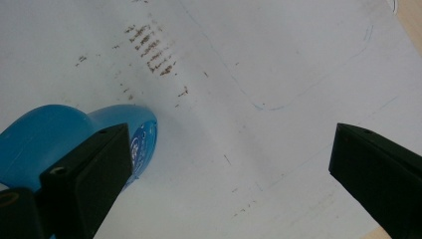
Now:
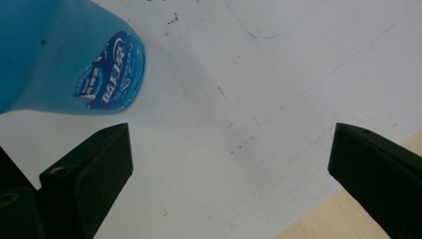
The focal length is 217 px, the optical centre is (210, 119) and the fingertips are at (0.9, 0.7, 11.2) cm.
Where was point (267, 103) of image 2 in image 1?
[270, 170]
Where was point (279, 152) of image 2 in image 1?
[280, 216]
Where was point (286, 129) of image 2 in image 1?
[287, 195]
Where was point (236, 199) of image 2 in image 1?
out of view
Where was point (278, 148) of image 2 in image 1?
[279, 212]
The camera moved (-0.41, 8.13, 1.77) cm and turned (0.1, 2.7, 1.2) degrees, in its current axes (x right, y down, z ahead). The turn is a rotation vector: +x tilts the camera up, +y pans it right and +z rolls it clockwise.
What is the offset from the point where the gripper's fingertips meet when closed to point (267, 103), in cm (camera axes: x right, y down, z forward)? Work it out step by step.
In image 1: (270, 170)
Lens distortion: small
Without the rotation = (270, 170) rotated by (-0.1, -2.7, -1.2) degrees = (260, 169)
Parallax in y = 169 - 103 = 66 px
Pixels from centre = 169 - 119 = 50 px
Depth = (focal length × move down - pixels from centre × move ahead) / parallax = (217 × 8.13 - 50 × 1.77) / 66 = (1764.21 - 88.5) / 66 = 1675.71 / 66 = 25.4 cm
Right of the camera = (x - centre x) × depth / focal length = (267 - 210) × 25.4 / 217 = 6.7 cm
Down from the camera = (y - centre y) × depth / focal length = (103 - 119) × 25.4 / 217 = -1.9 cm
From the fingertips = (right, down, depth) - fingertips = (6.7, -1.9, 25.4) - (0.9, 0.7, 11.2) = (5.8, -2.6, 14.2) cm
Between the fingers? no
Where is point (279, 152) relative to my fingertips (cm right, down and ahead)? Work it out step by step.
In image 1: (280, 216)
Lens distortion: small
Without the rotation = (280, 216) rotated by (-0.1, -2.7, -1.2) degrees = (271, 214)
Parallax in y = 214 - 152 = 62 px
Pixels from centre = 214 - 119 = 95 px
Depth = (focal length × move down - pixels from centre × move ahead) / parallax = (217 × 8.13 - 95 × 1.77) / 62 = (1764.21 - 168.15) / 62 = 1596.06 / 62 = 25.7 cm
Right of the camera = (x - centre x) × depth / focal length = (279 - 210) × 25.7 / 217 = 8.2 cm
Down from the camera = (y - centre y) × depth / focal length = (152 - 119) × 25.7 / 217 = 3.9 cm
From the fingertips = (right, down, depth) - fingertips = (8.2, 3.9, 25.7) - (0.9, 0.7, 11.2) = (7.3, 3.2, 14.5) cm
Between the fingers? no
